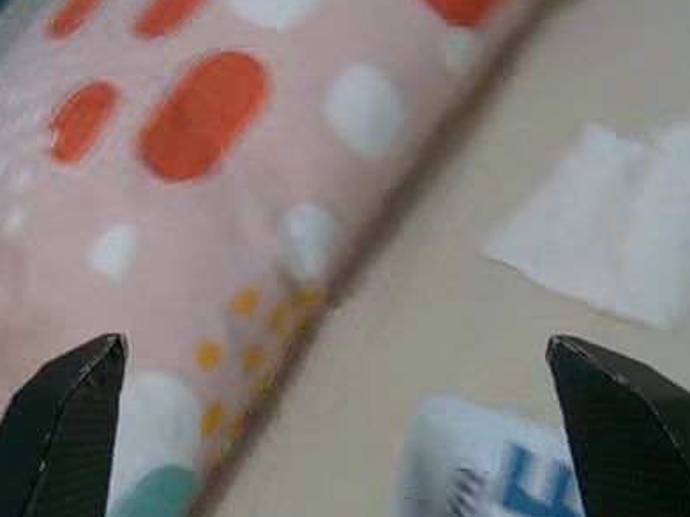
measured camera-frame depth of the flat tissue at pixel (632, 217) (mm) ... 344
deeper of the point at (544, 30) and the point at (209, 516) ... point at (544, 30)
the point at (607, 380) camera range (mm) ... 100
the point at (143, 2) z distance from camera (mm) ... 385
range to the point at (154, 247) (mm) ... 311
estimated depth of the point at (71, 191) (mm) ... 333
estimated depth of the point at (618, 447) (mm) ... 96
